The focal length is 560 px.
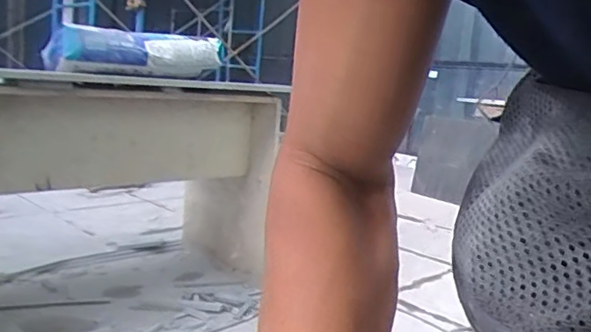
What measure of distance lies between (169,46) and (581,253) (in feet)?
5.025

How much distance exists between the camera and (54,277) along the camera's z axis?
2.129 metres

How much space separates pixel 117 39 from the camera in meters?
1.503

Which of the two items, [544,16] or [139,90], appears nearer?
[544,16]

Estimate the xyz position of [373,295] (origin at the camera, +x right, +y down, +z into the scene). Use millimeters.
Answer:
(44, 73, 314)

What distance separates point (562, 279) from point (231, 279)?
2.022 m

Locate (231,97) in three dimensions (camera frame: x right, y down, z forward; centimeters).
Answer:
(-20.2, -21.9, 177.0)

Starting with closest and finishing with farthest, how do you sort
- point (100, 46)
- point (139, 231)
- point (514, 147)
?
point (514, 147)
point (100, 46)
point (139, 231)

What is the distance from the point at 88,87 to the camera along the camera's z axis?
5.001ft

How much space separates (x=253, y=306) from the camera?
184.0 centimetres

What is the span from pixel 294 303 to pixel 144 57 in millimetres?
1323

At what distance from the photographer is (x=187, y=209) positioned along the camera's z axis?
2.351m

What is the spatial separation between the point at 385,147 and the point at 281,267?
0.293 feet

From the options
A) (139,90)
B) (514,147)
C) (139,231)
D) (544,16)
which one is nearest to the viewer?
(544,16)

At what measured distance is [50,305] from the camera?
1947 mm

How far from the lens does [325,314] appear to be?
0.288 meters

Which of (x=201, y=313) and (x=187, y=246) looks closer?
(x=201, y=313)

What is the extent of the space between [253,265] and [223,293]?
148mm

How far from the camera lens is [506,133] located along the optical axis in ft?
0.908

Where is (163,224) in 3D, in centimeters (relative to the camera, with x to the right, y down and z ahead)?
(-68.0, 30.1, 286.8)

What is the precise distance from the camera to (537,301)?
0.171m

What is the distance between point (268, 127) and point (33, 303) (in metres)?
1.026

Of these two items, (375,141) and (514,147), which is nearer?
(514,147)
